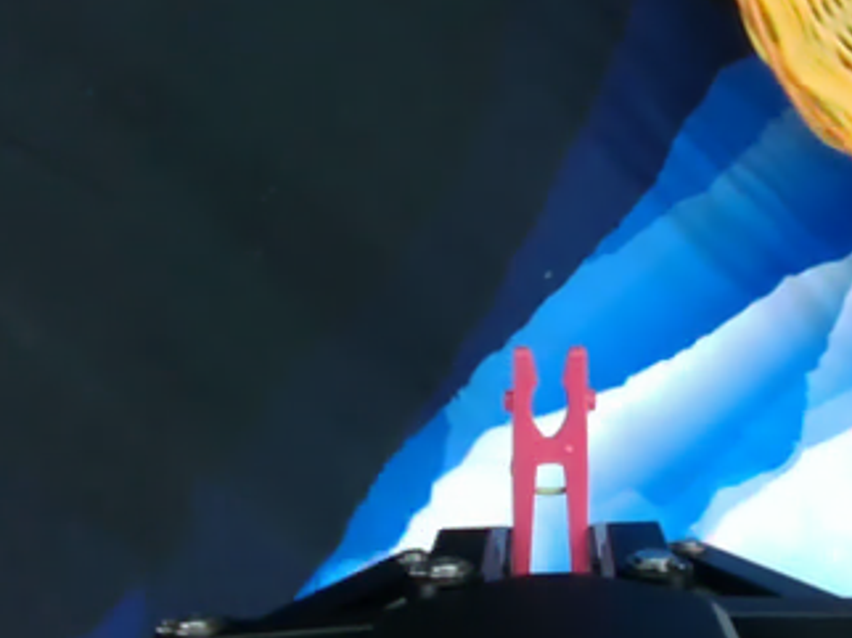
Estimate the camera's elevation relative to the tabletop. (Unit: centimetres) The camera is at 35.2cm.
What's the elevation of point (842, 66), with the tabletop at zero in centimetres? It's 1.6cm up.
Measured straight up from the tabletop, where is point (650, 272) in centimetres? It's 0.0cm up.
